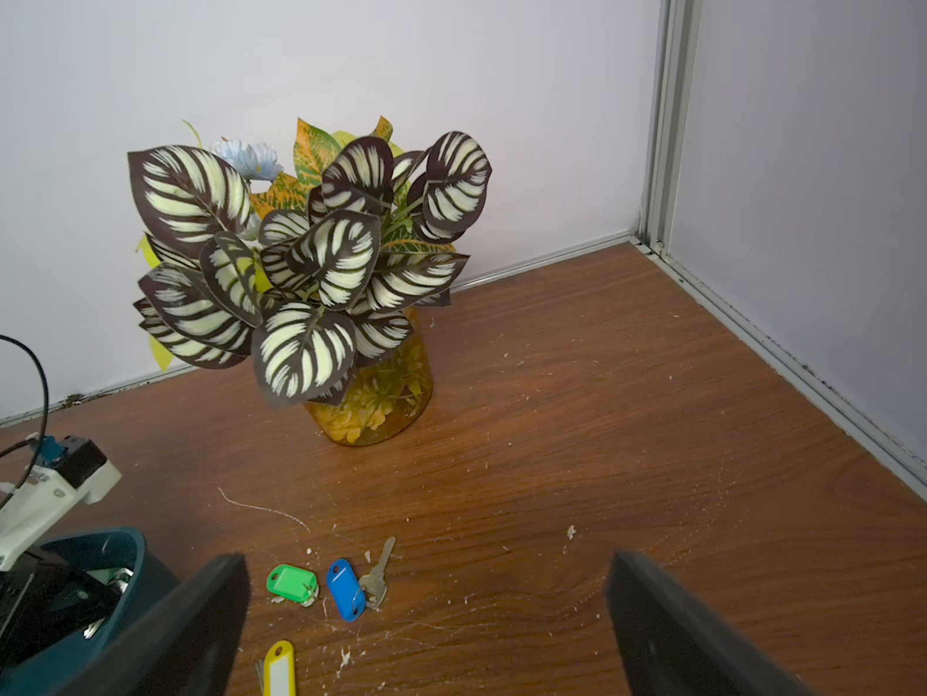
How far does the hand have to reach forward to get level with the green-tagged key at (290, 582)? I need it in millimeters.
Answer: The green-tagged key at (290, 582): 154 mm.
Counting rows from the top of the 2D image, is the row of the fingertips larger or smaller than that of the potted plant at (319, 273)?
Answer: The row number is larger for the fingertips.
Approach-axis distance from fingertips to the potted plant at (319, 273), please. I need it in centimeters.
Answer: About 16.1 cm, forward only.
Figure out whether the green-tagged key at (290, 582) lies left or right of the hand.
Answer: Confirmed: left.
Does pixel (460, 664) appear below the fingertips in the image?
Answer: Yes.
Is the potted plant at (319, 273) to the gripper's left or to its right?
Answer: That's left.
